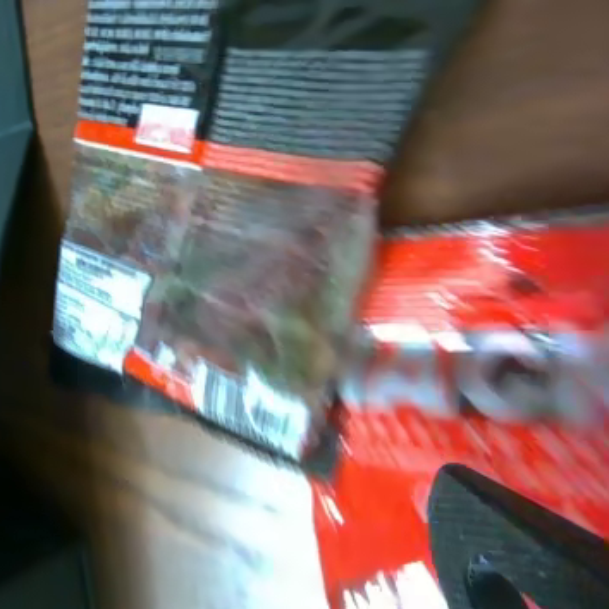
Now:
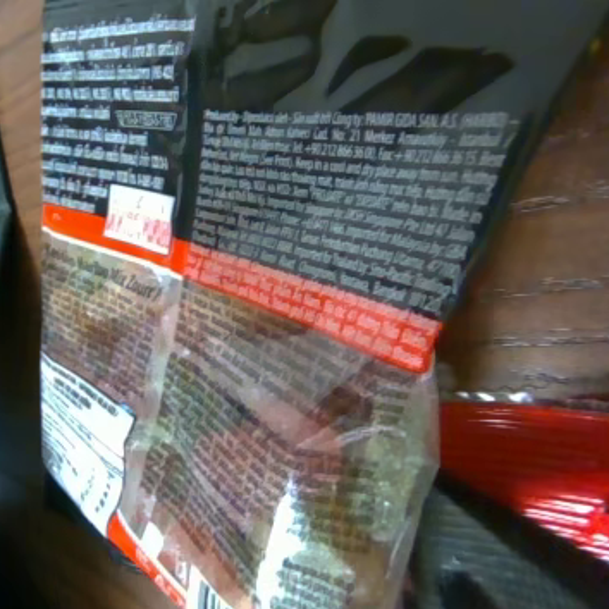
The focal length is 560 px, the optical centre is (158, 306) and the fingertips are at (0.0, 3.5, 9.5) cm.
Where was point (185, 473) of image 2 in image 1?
[195, 303]
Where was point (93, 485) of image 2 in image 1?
[108, 337]
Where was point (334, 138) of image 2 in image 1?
[320, 67]
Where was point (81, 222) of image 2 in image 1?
[114, 133]
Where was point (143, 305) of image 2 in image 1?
[165, 191]
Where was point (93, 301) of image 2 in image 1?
[119, 195]
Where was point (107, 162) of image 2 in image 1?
[141, 86]
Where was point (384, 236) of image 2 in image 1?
[349, 123]
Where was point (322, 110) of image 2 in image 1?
[315, 49]
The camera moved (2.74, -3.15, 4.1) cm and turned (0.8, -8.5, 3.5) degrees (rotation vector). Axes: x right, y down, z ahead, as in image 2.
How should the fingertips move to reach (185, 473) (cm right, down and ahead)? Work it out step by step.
Same point in image 1: (195, 303)
Lens distortion: small
Without the rotation = (195, 303) rotated by (-0.8, 8.5, -3.5) degrees = (280, 306)
Parallax in y = 306 - 473 = -167 px
Pixels from centre = 306 - 306 = 0 px
Depth = (focal length * move down - pixels from centre * move ahead) / parallax = (560 * (-3.15) - 0 * 4.1) / (-167) = (-1764 - 0) / (-167) = -1764 / (-167) = 10.6 cm
Right of the camera = (x - centre x) * depth / focal length = (185 - 158) * 10.6 / 560 = 0.5 cm
Down from the camera = (y - centre y) * depth / focal length = (473 - 306) * 10.6 / 560 = 3.2 cm
Offset = (right, down, depth) - fingertips = (0.5, 3.2, 10.6) - (0.0, 3.5, 9.5) = (0.5, -0.3, 1.1) cm
Between the fingers? maybe
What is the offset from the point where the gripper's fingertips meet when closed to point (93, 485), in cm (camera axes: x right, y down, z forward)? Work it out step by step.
Same point in image 1: (108, 337)
Lens distortion: small
Without the rotation = (108, 337) rotated by (-0.8, 8.5, -3.5) degrees = (193, 345)
Parallax in y = 345 - 485 = -140 px
Pixels from centre = 345 - 306 = 39 px
Depth = (focal length * move down - pixels from centre * move ahead) / parallax = (560 * (-3.15) - 39 * 4.1) / (-140) = (-1764 - 159.9) / (-140) = -1923.9 / (-140) = 13.7 cm
Right of the camera = (x - centre x) * depth / focal length = (93 - 158) * 13.7 / 560 = -1.6 cm
Down from the camera = (y - centre y) * depth / focal length = (485 - 306) * 13.7 / 560 = 4.4 cm
Offset = (right, down, depth) - fingertips = (-1.6, 4.4, 13.7) - (0.0, 3.5, 9.5) = (-1.6, 0.9, 4.2) cm
Between the fingers? no
